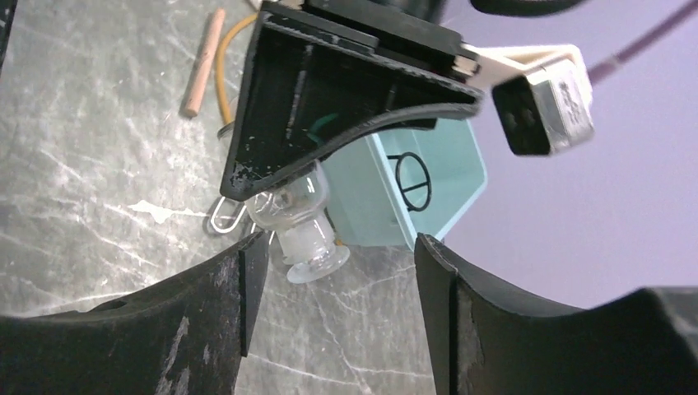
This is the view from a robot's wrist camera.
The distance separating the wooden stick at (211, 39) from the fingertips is 38.2 centimetres.
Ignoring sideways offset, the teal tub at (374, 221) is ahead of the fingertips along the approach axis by 18.8 centimetres.
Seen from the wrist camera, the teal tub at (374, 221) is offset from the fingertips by 2.9 centimetres to the right.
